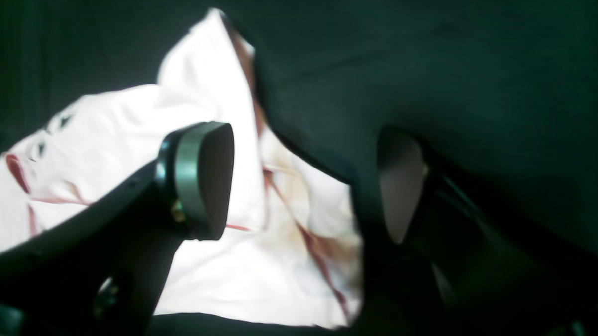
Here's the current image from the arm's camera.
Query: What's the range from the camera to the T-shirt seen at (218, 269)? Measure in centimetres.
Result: Around 21.8 centimetres.
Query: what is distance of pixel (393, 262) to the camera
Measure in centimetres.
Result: Around 17.0 centimetres.
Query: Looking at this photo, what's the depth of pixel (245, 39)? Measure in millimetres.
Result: Around 189 millimetres.
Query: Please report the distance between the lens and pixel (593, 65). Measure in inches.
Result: Around 4.7 inches.
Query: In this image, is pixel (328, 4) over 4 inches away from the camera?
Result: Yes.
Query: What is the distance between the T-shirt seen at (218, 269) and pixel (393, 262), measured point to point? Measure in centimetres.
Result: Around 13.4 centimetres.
